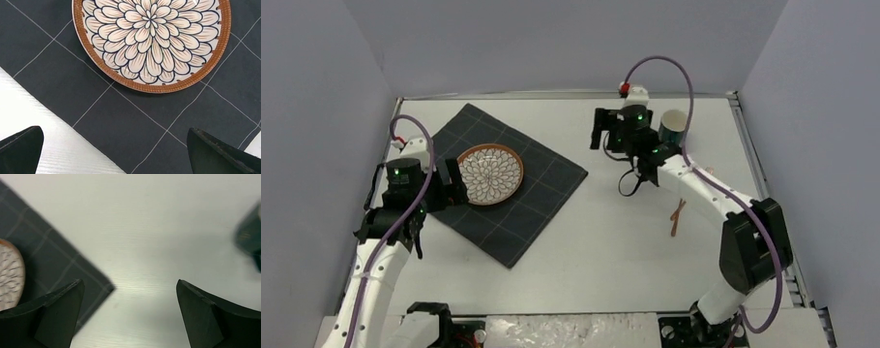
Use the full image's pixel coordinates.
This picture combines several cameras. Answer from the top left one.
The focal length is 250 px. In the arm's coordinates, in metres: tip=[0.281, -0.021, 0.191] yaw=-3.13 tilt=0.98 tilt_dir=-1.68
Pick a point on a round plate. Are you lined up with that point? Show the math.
Round plate: at (151, 15)
Spot straight below the gripper: (96, 127)
Offset right in the picture ≈ 0.072 m
Offset up in the picture ≈ 0.152 m
Picture right, in the arm's axes = (cos(yaw), sin(yaw)) = (cos(-3.13), sin(-3.13)) = (-1.000, -0.012)
Picture up, in the arm's axes = (-sin(yaw), cos(yaw)) = (0.012, -1.000)
Move = offset right × picture right + offset up × picture up = 0.072 × (-1.000, -0.012) + 0.152 × (0.012, -1.000) = (-0.070, -0.153) m
Target = tip + move = (0.281, -0.021) + (-0.070, -0.153) = (0.211, -0.174) m
Distance to move = √((-0.070)² + (-0.153)²) = 0.168 m
Lined up (within 0.02 m)? 0.168 ≥ 0.02, so no
